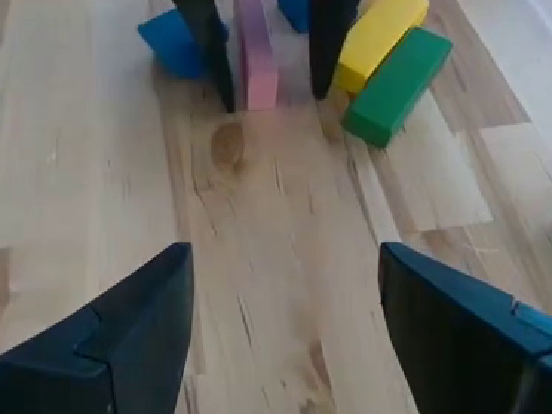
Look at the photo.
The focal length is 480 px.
Working rightmost-first in the camera view, which should be grasped before the other, the green bar at pixel (377, 112) or the pink bar at pixel (258, 61)?
Answer:
The green bar
Treating the picture as a map oriented with north at the top, which is further south: the green bar at pixel (377, 112) or the yellow bar at pixel (396, 12)?
Answer:
The green bar
To keep the pink bar at pixel (258, 61) from colliding with the green bar at pixel (377, 112), which sideways direction in the image should it not be moved, left or right?
Answer:
Right
Which has less clearance from the photo's bottom edge, the yellow bar at pixel (396, 12) or the green bar at pixel (377, 112)?
Answer:
The green bar
